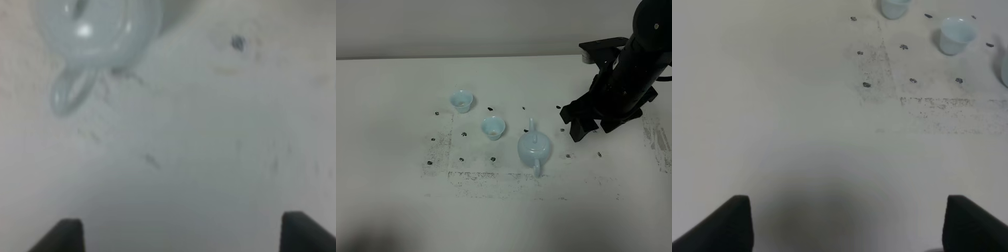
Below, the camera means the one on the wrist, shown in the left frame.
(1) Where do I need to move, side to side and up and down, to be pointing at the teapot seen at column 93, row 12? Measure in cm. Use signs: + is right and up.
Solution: (-3.8, +5.2)
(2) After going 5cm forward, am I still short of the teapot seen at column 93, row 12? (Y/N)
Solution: Y
